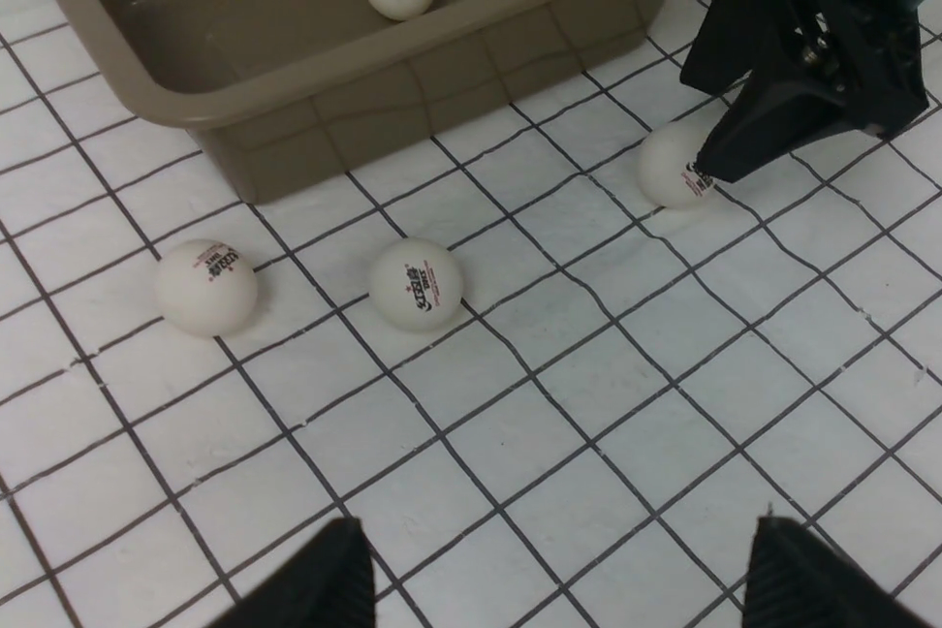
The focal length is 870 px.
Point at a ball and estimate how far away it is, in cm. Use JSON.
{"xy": [204, 277], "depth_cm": 34.9}
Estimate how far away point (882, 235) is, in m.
0.437
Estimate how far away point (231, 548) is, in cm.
32.9
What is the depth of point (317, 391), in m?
0.367
